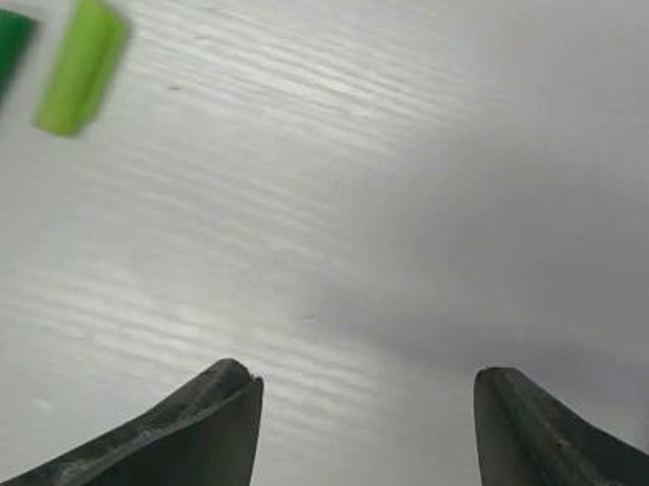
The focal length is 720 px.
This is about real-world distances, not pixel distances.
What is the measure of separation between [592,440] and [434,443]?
0.446 feet

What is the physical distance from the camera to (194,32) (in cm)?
22.1

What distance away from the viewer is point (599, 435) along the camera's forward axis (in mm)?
97

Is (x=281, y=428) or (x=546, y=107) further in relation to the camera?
(x=281, y=428)

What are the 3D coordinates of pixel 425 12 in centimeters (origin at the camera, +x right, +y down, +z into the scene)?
(3.0, -6.6, 21.1)

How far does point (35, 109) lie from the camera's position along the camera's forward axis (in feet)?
0.75

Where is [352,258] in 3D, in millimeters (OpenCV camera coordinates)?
(9, 5, 222)

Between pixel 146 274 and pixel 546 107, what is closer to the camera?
pixel 546 107

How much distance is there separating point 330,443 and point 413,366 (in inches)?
1.47

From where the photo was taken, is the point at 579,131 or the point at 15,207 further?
the point at 15,207

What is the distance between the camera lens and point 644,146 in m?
0.21

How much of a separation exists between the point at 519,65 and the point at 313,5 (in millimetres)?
62

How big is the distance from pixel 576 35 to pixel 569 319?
0.274 ft

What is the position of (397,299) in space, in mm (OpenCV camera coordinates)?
(23, 18, 221)

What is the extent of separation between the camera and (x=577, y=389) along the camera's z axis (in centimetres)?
21.7

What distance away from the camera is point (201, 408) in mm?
111

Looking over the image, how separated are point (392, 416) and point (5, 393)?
12.7 cm

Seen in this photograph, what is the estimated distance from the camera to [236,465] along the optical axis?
5.01 inches

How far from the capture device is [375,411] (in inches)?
8.91

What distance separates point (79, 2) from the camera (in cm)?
21.5

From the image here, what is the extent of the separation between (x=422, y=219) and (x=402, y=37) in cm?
5.3
